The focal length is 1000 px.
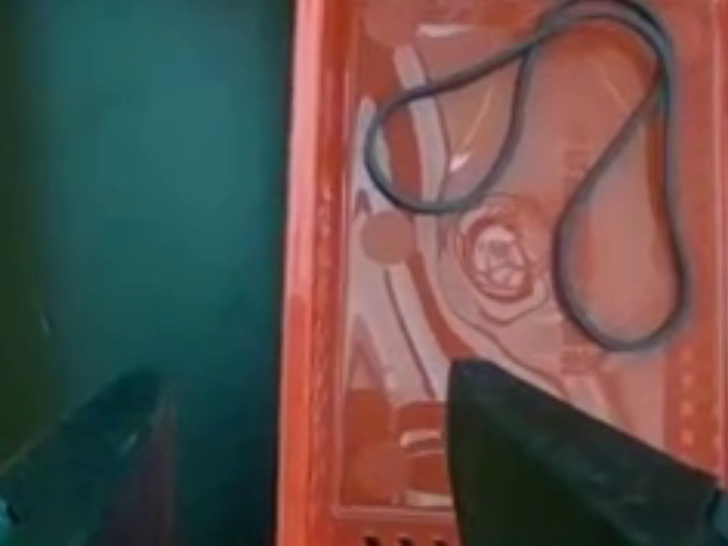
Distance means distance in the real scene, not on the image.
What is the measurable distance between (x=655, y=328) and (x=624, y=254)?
17 mm

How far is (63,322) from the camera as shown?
0.219m

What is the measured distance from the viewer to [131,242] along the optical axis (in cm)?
22.3

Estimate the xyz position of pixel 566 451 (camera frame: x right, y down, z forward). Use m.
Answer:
(0.016, 0.014, 0.085)

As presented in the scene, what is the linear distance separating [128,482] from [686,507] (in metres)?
0.042

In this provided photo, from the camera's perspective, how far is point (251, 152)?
228 millimetres

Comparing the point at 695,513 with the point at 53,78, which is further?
the point at 53,78

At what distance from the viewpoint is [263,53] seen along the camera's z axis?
231mm

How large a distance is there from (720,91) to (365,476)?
117 millimetres

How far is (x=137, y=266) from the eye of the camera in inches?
8.76

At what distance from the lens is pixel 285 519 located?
0.165 metres

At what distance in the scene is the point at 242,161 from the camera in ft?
0.748

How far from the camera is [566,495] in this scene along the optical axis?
8.1 cm

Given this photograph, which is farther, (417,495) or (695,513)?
(417,495)

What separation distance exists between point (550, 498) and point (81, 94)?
0.173 metres

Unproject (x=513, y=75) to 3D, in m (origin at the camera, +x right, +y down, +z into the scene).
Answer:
(0.033, -0.045, 0.235)
